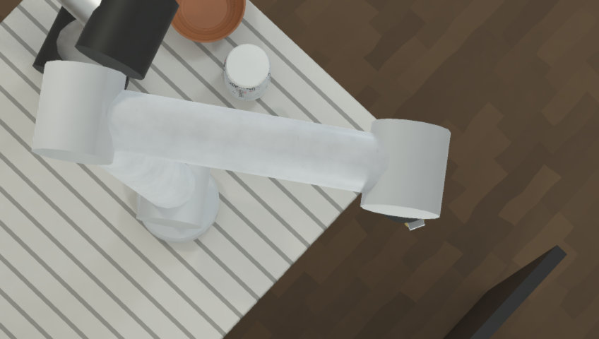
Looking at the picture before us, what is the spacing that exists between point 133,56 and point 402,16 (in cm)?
133.3

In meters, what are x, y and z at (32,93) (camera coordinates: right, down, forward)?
(-0.417, -0.118, 3.082)

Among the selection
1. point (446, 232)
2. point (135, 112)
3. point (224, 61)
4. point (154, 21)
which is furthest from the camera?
point (446, 232)

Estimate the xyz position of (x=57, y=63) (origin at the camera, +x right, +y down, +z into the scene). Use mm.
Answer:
(-281, -123, 2296)

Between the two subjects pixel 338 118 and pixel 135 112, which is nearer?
pixel 135 112

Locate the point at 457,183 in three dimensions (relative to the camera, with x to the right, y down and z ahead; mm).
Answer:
(297, 26, 3716)

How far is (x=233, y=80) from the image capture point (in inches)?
117.31

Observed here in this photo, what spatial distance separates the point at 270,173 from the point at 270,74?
670 mm

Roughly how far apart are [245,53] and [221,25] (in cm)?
12.9

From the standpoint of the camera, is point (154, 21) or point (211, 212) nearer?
point (154, 21)

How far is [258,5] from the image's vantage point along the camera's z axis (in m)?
3.754

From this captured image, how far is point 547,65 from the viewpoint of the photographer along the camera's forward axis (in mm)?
3753

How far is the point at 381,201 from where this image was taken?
2355 mm

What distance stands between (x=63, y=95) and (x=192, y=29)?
2.713 feet

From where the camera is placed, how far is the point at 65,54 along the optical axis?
2.806 m

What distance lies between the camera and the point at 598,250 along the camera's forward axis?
3705mm

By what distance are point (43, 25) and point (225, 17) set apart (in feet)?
0.937

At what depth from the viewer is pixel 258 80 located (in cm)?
298.1

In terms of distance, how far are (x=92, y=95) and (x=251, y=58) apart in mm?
723

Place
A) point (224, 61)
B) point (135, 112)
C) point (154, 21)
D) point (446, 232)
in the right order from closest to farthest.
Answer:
point (135, 112) → point (154, 21) → point (224, 61) → point (446, 232)

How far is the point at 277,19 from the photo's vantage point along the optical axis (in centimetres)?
375.2

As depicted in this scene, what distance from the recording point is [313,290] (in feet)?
12.077

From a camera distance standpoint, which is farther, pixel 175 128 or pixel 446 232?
pixel 446 232
